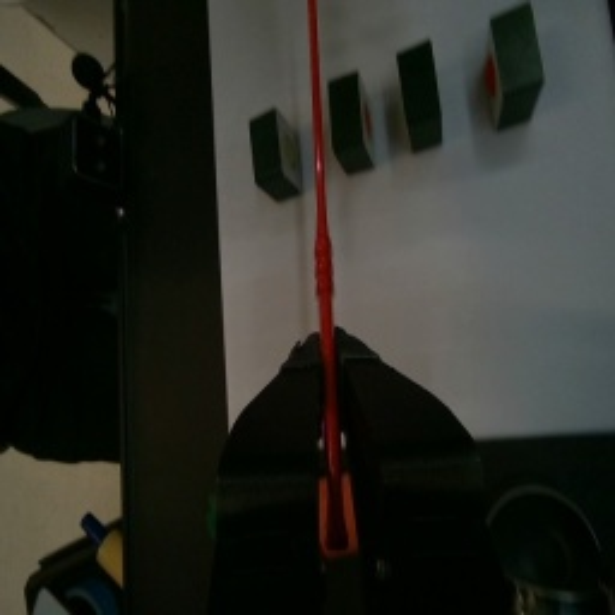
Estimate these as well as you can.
**What's the distance to the spot at pixel (162, 337) from the camera position in cm? A rough figure will do. Just the number.**
32

**Please tell me the depth of the spot at pixel (157, 154) as seen from the camera. (Unit: cm) A rough figure will do. Just the number.**
34

**Of the spot at pixel (18, 481) and the spot at pixel (169, 258), which sits deeper in the scene?**
spot at pixel (18, 481)

**how far apart the spot at pixel (169, 258) and the spot at pixel (267, 135)
(Unit: cm) A rough figure will do. Just the number.**
13

**Who's farther from the camera here, the spot at pixel (402, 150) or the spot at pixel (582, 378)?**
spot at pixel (402, 150)

**At what distance from the camera does the spot at pixel (267, 135) appear in cm? A rough figure will do. Just the number.**
25

**For the log: distance between the spot at pixel (18, 481) and the spot at pixel (162, 337) in cm? A rough figure will do. Just the number.**
110

**How far do you reckon the spot at pixel (582, 378) is from the spot at pixel (157, 154) in cm? A rough figure will do. Just the number.**
35

